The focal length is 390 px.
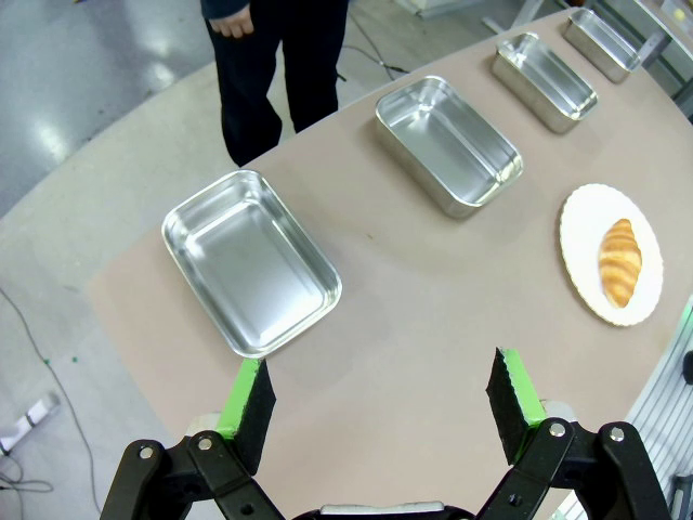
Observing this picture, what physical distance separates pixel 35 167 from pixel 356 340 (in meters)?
1.820

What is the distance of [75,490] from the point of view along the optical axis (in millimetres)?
983

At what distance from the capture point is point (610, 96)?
618 millimetres

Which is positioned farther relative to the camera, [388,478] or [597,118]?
[597,118]

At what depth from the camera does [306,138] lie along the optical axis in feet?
1.610

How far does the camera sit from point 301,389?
40.1 cm

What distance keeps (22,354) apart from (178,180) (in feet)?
3.124

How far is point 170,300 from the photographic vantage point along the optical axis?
41.3cm

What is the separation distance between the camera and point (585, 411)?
424mm

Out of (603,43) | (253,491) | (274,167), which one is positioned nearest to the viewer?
(253,491)

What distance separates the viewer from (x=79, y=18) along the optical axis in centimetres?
166.4

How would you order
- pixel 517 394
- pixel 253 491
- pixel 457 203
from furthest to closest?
pixel 457 203
pixel 517 394
pixel 253 491

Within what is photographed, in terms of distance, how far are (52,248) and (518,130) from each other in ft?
5.390

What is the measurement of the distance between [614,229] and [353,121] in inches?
16.39

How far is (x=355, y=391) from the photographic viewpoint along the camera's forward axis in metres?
0.406

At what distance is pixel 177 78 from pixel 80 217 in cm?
78.1

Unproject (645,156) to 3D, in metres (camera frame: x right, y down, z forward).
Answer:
(0.579, -0.211, 0.582)

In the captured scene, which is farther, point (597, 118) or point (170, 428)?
point (597, 118)

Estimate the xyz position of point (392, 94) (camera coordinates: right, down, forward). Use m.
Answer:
(0.059, -0.218, 0.468)

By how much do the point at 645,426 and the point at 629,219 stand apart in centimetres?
38.8

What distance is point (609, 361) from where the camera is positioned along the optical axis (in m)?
0.449

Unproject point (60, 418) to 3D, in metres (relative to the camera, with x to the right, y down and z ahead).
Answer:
(-1.024, 0.547, 1.063)

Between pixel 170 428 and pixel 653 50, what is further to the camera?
pixel 653 50
